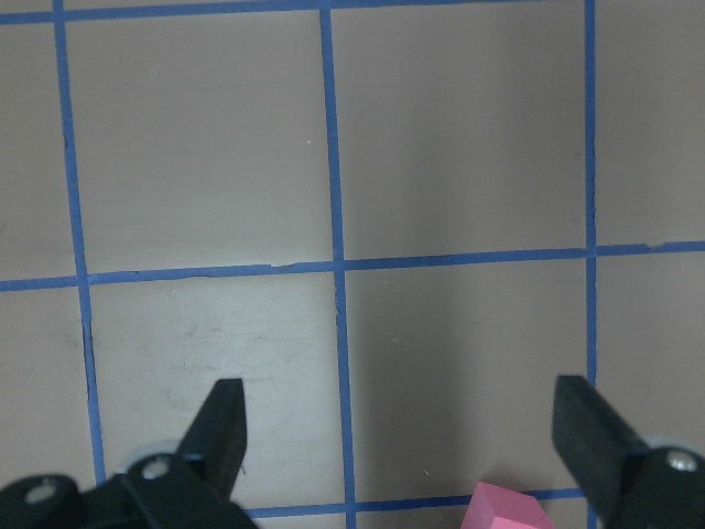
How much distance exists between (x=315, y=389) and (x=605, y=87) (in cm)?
39.0

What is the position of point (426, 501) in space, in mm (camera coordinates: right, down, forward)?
(64, 234, 503)

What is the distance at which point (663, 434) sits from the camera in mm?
503

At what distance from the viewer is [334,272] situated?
0.482 metres

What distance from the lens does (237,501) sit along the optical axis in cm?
49.9

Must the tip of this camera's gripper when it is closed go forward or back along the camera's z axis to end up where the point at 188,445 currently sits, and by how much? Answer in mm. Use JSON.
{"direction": "back", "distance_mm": 49}

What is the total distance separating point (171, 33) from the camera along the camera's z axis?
1.508 ft

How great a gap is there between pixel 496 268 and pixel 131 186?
34.6 cm

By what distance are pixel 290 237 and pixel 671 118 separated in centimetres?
37.1

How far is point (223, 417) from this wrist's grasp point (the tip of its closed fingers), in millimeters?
57

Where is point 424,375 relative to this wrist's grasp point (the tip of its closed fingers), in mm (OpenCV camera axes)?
(49, 69, 333)

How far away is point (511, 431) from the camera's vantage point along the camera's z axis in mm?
499

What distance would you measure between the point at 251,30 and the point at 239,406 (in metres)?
0.414

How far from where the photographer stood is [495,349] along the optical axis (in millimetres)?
492

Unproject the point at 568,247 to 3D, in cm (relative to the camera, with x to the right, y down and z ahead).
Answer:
(19.6, -1.5, 48.5)

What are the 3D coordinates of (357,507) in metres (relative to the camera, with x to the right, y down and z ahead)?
(-0.004, 0.239, 0.502)

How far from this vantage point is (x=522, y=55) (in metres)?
0.470

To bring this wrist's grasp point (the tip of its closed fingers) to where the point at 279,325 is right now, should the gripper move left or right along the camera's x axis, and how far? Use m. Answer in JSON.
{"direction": "left", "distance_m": 0.089}

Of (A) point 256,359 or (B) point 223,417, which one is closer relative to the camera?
(B) point 223,417

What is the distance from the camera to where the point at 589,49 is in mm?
471

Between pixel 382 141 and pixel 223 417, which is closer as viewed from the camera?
pixel 223 417

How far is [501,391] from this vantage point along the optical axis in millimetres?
496

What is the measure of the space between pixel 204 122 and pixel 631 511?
1.508 ft

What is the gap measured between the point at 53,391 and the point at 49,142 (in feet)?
0.760
